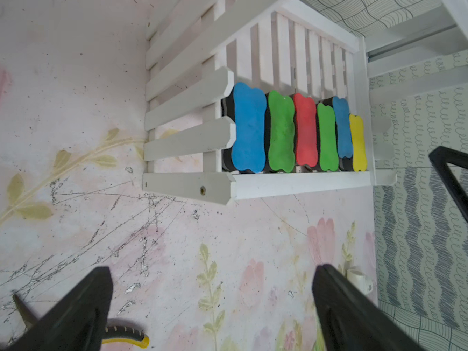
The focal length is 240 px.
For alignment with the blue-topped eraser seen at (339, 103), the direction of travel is right.
